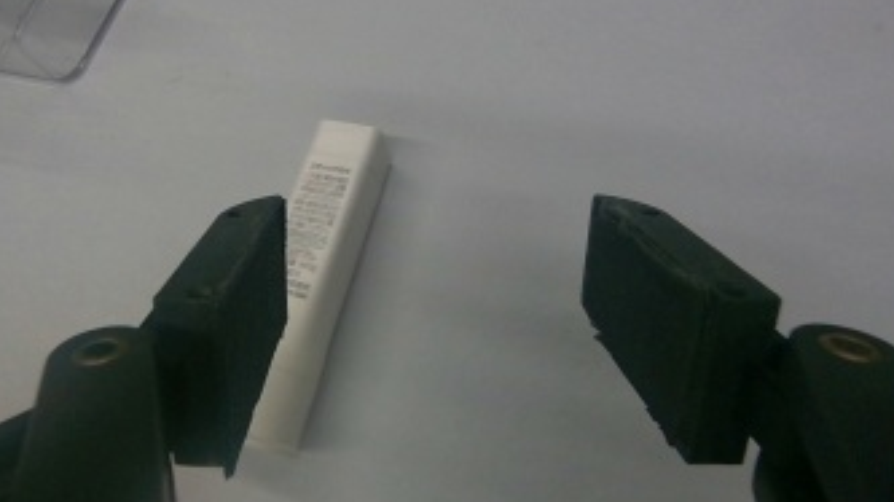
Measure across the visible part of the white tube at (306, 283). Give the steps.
Actual size ≈ 8.6 cm
Opposite edges: (254, 447), (358, 125)
Size in pixels = √((358 - 254)² + (447 - 125)²) = 338 px
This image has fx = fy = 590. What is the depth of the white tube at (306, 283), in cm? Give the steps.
Distance = focal length · actual size / size in pixels = 590 · 8.6 / 338 = 15.0 cm
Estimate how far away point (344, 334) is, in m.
0.161
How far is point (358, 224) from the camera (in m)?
0.158
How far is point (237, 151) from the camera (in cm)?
19.4
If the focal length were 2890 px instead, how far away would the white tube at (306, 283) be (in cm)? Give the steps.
Distance = focal length · actual size / size in pixels = 2890 · 8.6 / 338 = 73.5 cm
